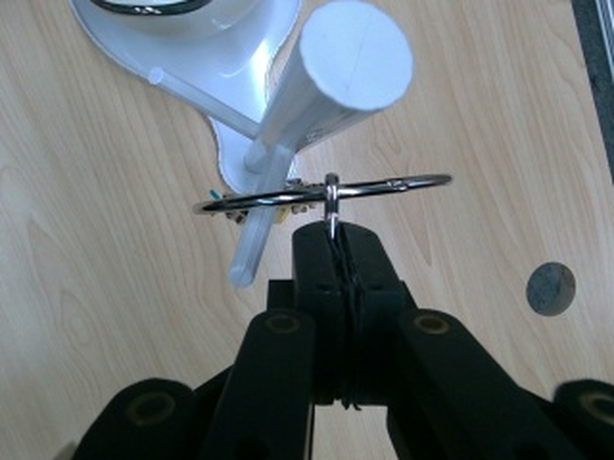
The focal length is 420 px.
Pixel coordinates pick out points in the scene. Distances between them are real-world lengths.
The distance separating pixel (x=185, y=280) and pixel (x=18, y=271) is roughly 11.9 cm.
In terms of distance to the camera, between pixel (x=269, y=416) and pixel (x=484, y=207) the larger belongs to pixel (x=484, y=207).
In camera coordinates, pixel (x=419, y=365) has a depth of 6.3 cm.
